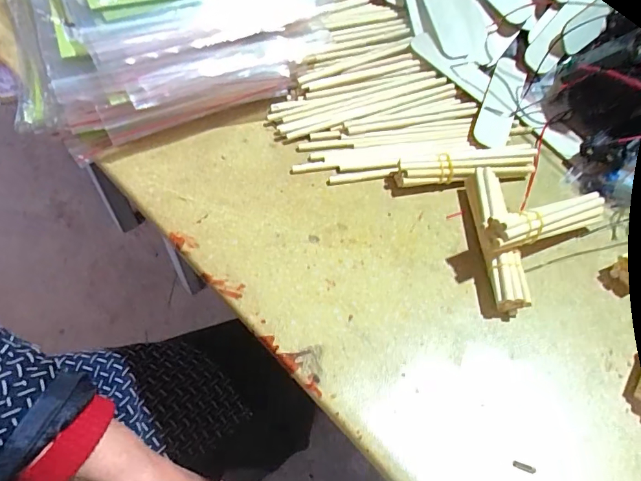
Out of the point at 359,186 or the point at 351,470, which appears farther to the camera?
the point at 351,470

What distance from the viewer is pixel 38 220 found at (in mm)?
1124

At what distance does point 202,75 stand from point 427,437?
10.44 inches

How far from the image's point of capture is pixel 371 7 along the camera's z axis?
396 millimetres

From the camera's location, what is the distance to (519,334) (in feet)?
0.81

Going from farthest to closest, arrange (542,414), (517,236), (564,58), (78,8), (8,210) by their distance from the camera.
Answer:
(8,210), (564,58), (78,8), (517,236), (542,414)

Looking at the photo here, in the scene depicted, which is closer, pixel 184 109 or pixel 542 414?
pixel 542 414

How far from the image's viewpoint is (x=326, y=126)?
1.101 feet

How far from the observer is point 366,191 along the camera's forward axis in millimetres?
307

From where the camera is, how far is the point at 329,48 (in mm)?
354

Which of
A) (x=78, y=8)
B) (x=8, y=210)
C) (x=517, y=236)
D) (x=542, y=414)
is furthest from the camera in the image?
(x=8, y=210)

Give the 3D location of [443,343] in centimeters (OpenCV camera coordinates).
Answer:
(6.9, 5.8, 24.2)

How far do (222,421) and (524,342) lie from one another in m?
0.30

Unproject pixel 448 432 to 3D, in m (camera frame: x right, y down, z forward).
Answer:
(0.064, 0.096, 0.216)

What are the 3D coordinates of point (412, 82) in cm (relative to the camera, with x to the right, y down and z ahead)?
(7.7, -13.2, 36.1)

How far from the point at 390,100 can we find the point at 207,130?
148mm

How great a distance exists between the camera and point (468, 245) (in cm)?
28.8

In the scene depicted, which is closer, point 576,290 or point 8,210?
point 576,290

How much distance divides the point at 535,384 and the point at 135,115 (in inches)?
11.69

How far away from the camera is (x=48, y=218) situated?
112.3 cm

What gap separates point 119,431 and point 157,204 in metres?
0.17

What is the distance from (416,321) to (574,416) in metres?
0.09

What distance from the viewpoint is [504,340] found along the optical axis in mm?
246
